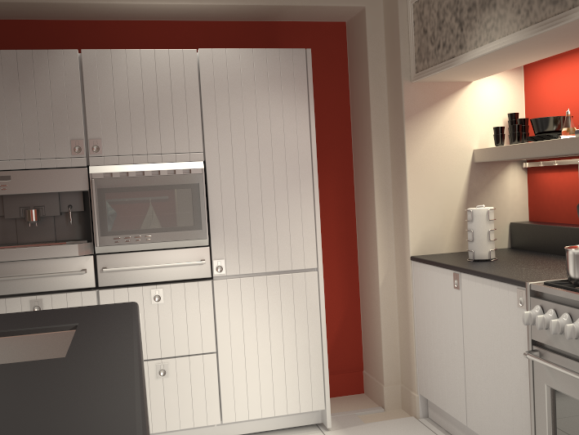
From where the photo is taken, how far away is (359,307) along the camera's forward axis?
5105 mm

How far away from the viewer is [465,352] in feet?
12.3

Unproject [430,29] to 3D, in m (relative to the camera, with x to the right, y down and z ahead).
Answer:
(0.80, -1.07, 4.09)

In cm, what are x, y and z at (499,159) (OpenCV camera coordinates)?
(123, -34, 418)

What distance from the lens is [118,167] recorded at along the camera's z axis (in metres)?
4.00

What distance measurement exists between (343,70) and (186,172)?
1531 mm

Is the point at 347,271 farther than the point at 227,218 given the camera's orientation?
Yes

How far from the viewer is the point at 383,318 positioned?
469cm

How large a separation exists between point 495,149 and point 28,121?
2.61m

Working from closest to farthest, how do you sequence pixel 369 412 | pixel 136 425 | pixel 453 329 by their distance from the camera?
1. pixel 136 425
2. pixel 453 329
3. pixel 369 412

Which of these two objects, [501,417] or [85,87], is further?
[85,87]

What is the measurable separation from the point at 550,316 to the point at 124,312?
5.54 feet

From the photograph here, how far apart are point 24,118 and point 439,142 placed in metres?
2.38

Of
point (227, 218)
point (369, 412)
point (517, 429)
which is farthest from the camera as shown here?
point (369, 412)

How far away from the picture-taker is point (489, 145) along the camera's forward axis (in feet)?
14.8

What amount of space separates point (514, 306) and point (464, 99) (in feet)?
5.52

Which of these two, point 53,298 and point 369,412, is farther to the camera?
point 369,412

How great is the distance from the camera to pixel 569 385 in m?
2.82

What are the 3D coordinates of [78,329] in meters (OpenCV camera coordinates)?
(-0.73, 0.39, 2.55)

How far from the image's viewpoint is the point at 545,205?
4.39 m

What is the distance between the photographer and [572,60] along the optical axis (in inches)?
159

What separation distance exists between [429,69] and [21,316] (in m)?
2.54

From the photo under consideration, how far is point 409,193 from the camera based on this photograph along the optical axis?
4413mm
